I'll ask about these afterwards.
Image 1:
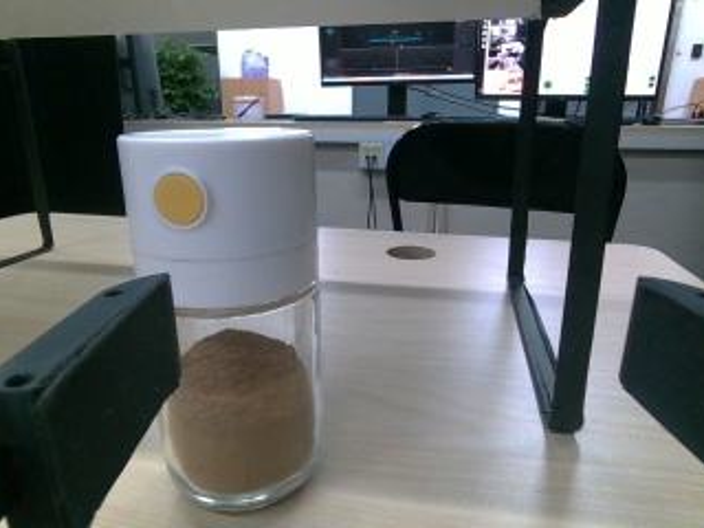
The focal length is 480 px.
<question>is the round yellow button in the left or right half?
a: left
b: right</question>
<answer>a</answer>
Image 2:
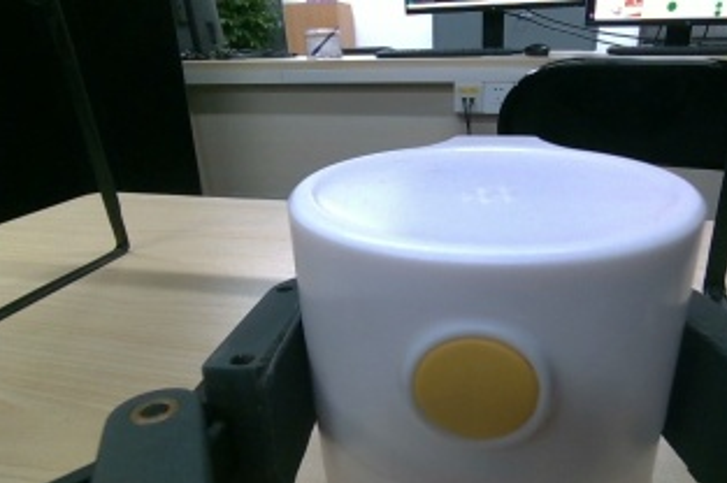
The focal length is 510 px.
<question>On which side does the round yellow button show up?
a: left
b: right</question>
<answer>b</answer>
